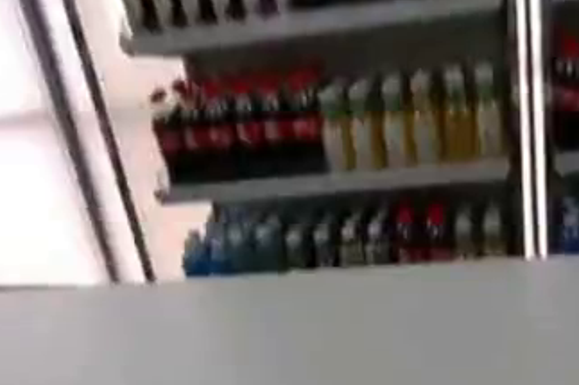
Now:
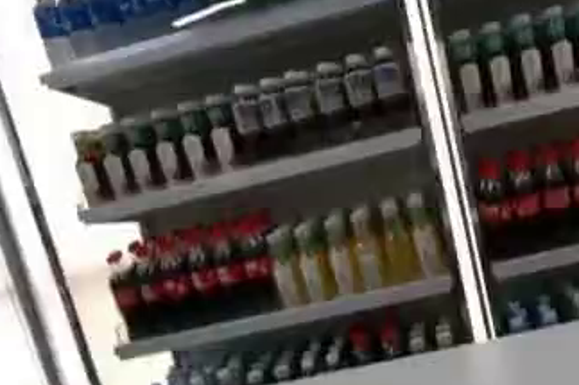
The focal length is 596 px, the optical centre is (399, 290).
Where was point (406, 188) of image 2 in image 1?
[475, 57]
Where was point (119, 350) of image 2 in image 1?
[159, 194]
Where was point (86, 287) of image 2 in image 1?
[129, 122]
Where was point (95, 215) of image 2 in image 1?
[139, 47]
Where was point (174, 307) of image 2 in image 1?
[217, 157]
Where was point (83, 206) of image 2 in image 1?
[126, 35]
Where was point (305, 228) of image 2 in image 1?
[360, 89]
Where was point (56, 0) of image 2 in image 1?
out of view
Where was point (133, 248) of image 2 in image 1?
[178, 88]
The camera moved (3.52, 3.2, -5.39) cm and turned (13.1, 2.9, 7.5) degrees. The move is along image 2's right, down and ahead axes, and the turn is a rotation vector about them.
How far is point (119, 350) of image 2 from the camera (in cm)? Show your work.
Same point in image 1: (159, 194)
Lens distortion: small
With the camera's turn undone = (159, 194) rotated by (-13.1, -2.9, -7.5) degrees = (123, 365)
Disparity in y = 365 - 350 = 15 px
Pixels from centre = 365 - 290 = 75 px
Depth = (focal length × move down - pixels from centre × move ahead) / disparity = (596 × 3.2 - 75 × (-5.39)) / 15 = (1907.2 - (-404.25)) / 15 = 2311.45 / 15 = 154.1 cm
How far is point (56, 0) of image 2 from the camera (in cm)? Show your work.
Same point in image 1: out of view, so can't triangulate
Estimated depth ≈ 145.6 cm
